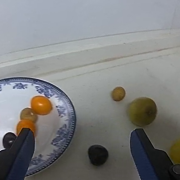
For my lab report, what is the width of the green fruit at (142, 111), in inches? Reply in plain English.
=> It's about 1.9 inches across.
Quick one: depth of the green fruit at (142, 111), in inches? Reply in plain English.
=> Around 11.5 inches.
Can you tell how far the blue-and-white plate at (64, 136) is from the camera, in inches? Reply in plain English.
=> It's 10.9 inches away.
